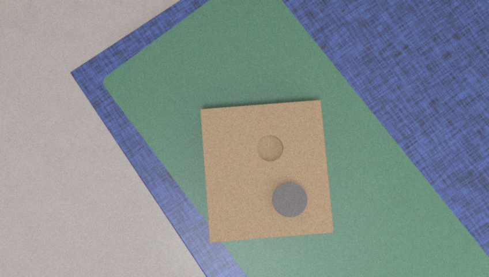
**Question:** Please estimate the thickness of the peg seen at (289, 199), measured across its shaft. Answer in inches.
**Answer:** 2.0

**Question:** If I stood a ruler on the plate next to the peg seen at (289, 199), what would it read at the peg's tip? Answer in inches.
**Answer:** 0.3

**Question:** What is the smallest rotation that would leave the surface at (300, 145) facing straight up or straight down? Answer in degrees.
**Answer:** 0

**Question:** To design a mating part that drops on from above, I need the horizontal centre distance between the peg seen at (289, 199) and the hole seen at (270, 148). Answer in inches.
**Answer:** 3.2

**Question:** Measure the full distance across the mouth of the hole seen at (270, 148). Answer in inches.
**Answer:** 1.6

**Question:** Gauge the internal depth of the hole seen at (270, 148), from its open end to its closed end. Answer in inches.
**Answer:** 0.3

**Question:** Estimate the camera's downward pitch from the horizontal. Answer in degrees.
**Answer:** 84

